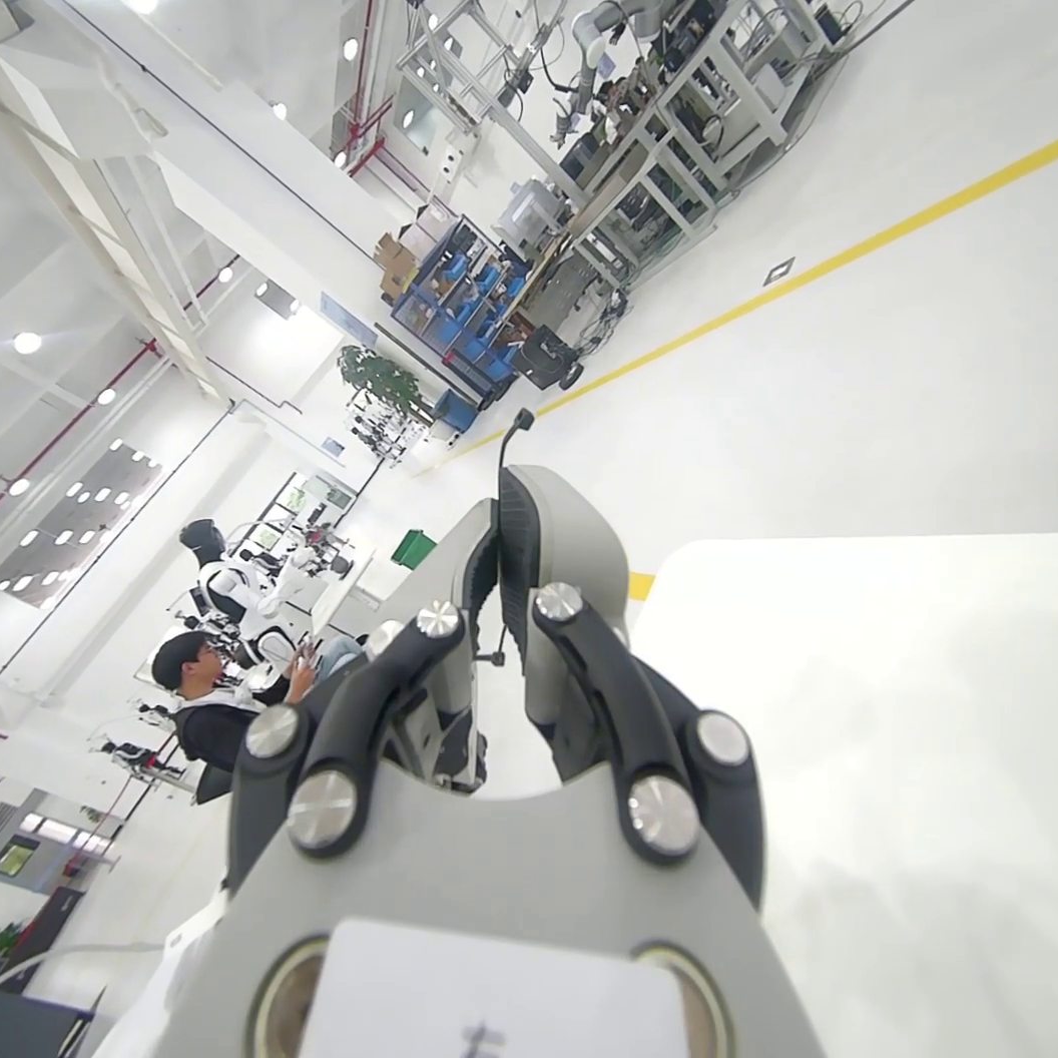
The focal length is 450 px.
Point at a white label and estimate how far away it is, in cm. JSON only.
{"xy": [399, 990], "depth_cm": 4.4}
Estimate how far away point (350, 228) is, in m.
4.468
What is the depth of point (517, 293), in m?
4.351
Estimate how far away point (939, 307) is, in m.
1.293
